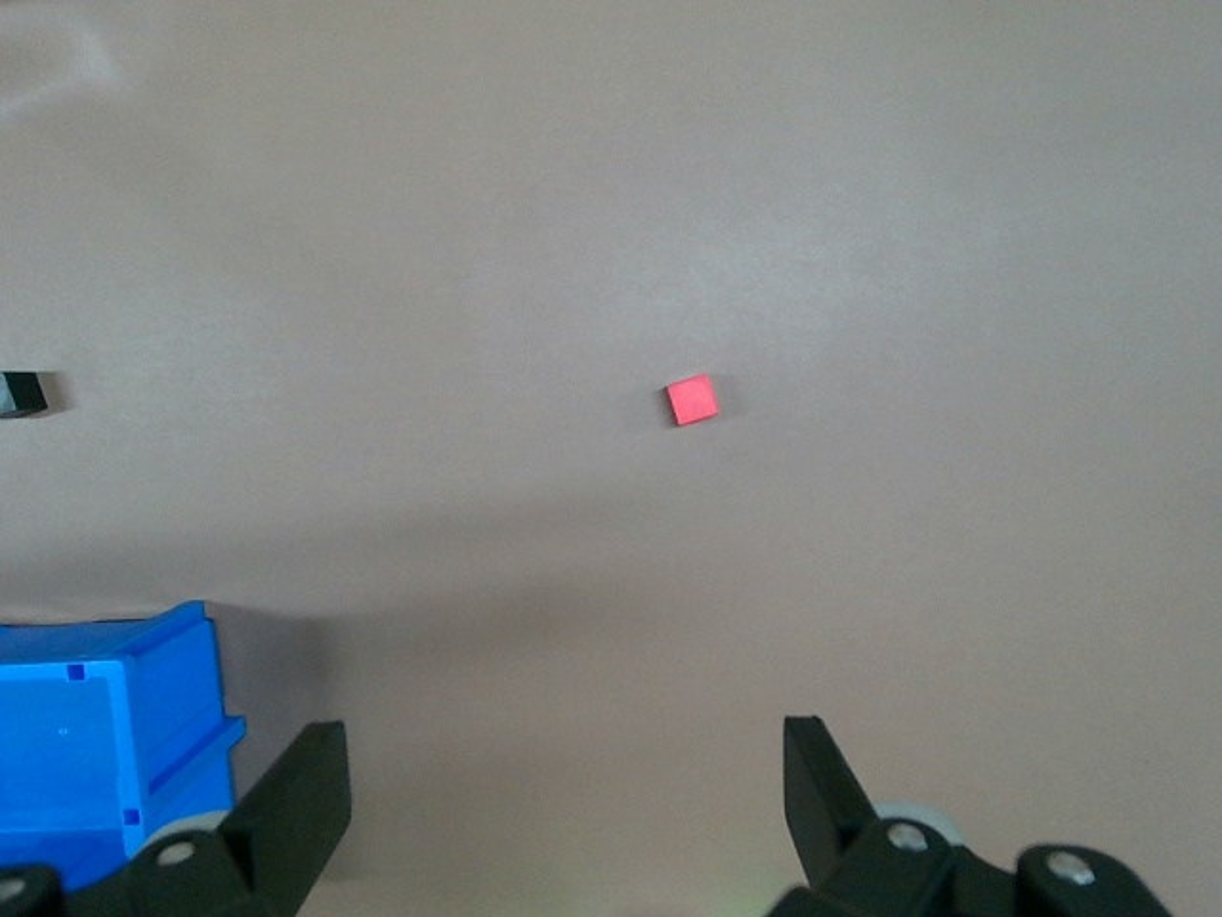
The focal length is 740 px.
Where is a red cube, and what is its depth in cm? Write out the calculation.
Location: (690, 400)
Edge pixels: (670, 407), (715, 392)
Size in the image = sqrt((715 - 670)**2 + (407 - 392)**2) = 47 px
Actual size ~ 4.0 cm
Depth = focal length * actual size / size in the image = 740 * 4.0 / 47 = 63.0 cm
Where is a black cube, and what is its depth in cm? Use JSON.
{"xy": [23, 394], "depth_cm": 66.2}
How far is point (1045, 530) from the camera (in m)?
0.66
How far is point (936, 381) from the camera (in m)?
0.65
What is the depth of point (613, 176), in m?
0.64
